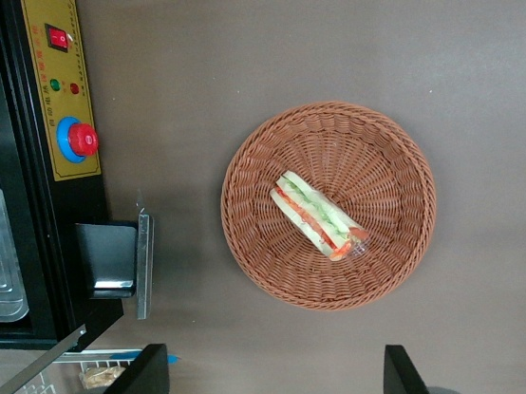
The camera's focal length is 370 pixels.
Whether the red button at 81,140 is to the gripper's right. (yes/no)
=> No
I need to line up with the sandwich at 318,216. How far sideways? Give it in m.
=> 0.029 metres right
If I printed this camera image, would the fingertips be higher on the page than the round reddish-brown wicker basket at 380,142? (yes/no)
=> No
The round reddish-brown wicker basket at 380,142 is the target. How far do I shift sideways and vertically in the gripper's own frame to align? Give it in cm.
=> 11.4 centimetres right and 11.6 centimetres up
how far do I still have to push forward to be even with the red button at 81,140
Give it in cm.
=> 32.6 centimetres
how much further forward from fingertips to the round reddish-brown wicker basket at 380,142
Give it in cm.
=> 35.9 centimetres
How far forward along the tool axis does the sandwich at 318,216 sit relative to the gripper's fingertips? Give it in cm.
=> 30.7 centimetres
